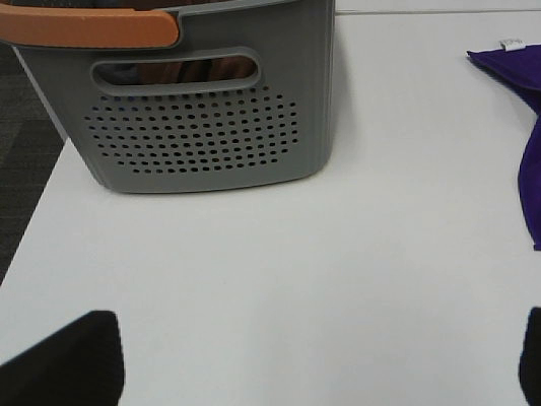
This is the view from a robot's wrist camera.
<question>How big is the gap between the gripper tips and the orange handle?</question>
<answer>Looks like 328 mm.</answer>
